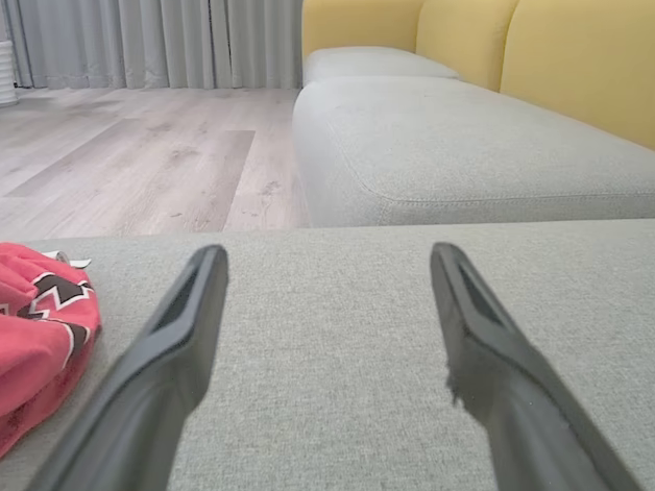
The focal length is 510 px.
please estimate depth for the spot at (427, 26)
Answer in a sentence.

Looking through the camera, the spot at (427, 26) is about 248.4 cm away.

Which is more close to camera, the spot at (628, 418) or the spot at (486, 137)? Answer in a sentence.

The nearer to the camera, of the spot at (628, 418) and the spot at (486, 137), is the spot at (628, 418).

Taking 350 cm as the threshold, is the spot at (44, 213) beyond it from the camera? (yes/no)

no

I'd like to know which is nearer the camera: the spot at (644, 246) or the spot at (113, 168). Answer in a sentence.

Looking at the spot at (644, 246) and the spot at (113, 168), what sits nearer the lens is the spot at (644, 246).

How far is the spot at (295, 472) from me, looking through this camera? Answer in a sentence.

The picture puts the spot at (295, 472) at a depth of 22.3 cm.

